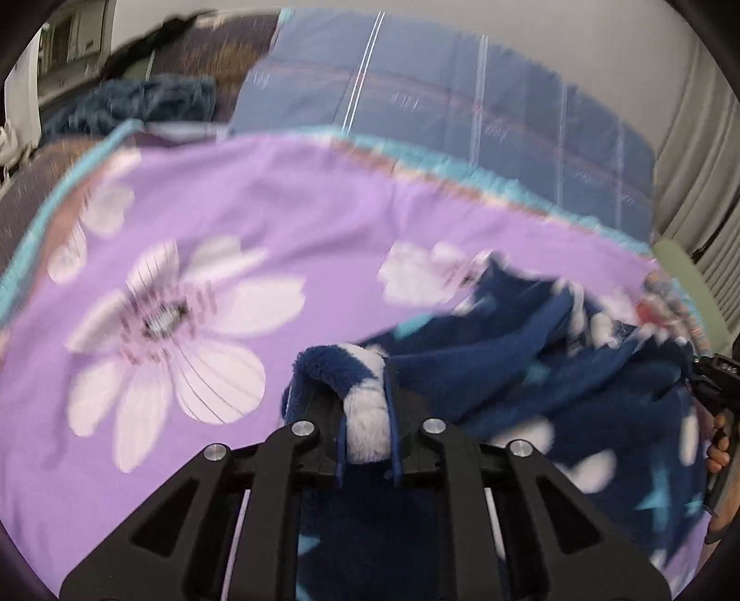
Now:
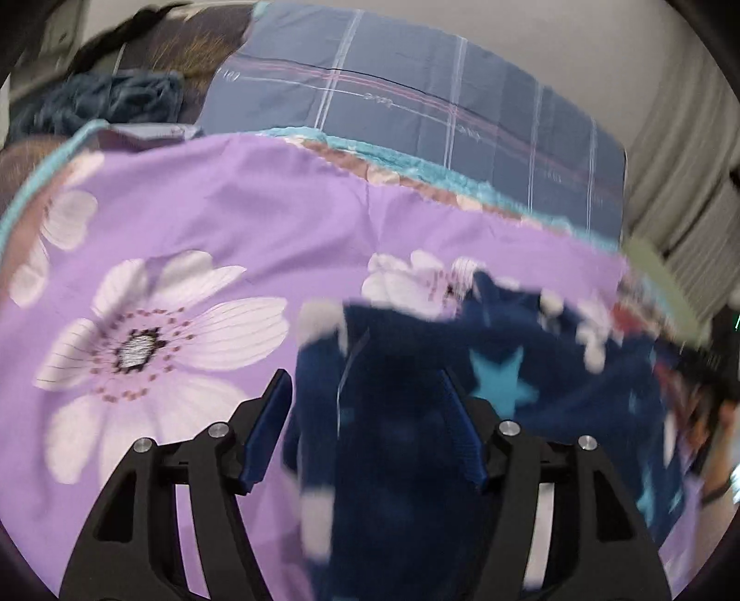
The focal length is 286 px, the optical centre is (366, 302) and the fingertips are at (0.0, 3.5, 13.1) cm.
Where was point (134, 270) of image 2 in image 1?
[167, 251]
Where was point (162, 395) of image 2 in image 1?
[185, 358]
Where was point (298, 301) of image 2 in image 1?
[316, 281]
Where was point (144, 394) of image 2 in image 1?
[167, 357]
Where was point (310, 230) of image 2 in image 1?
[334, 221]
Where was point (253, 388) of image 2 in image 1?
[268, 352]
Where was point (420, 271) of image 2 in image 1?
[440, 260]
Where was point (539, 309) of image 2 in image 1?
[550, 297]
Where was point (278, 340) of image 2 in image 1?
[295, 312]
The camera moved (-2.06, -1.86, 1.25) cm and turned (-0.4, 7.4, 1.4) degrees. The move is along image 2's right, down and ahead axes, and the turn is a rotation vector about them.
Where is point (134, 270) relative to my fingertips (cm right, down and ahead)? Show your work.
Match in image 1: (167, 251)
Lens distortion: too large to triangulate
Estimated depth ≈ 20.2 cm
Right of the camera ≈ -21.9 cm
Down from the camera ≈ -3.1 cm
Offset = (right, down, depth) - fingertips = (-21.9, -3.1, 20.2) - (0.0, 3.5, 13.1) = (-21.9, -6.6, 7.1) cm
Between the fingers? no
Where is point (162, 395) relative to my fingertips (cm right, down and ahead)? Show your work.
Match in image 1: (185, 358)
Lens distortion: too large to triangulate
Estimated depth ≈ 14.7 cm
Right of the camera ≈ -13.6 cm
Down from the camera ≈ 6.2 cm
Offset = (right, down, depth) - fingertips = (-13.6, 6.2, 14.7) - (0.0, 3.5, 13.1) = (-13.6, 2.7, 1.6) cm
Between the fingers? no
